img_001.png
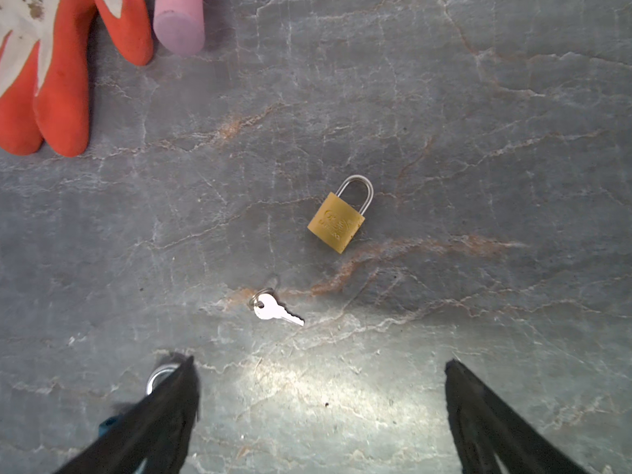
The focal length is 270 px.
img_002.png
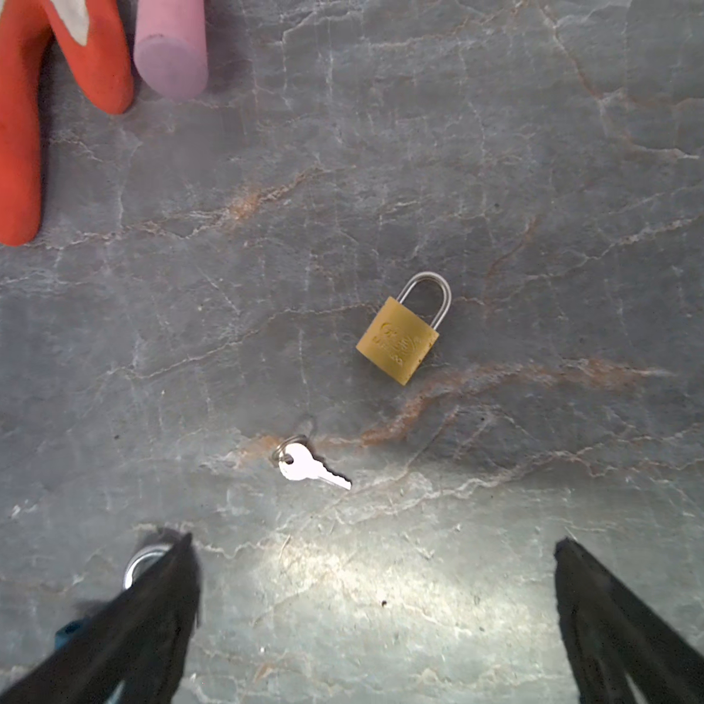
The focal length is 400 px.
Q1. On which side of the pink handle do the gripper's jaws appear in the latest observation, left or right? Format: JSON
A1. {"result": "right"}

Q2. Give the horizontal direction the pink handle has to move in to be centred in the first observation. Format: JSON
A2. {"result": "right"}

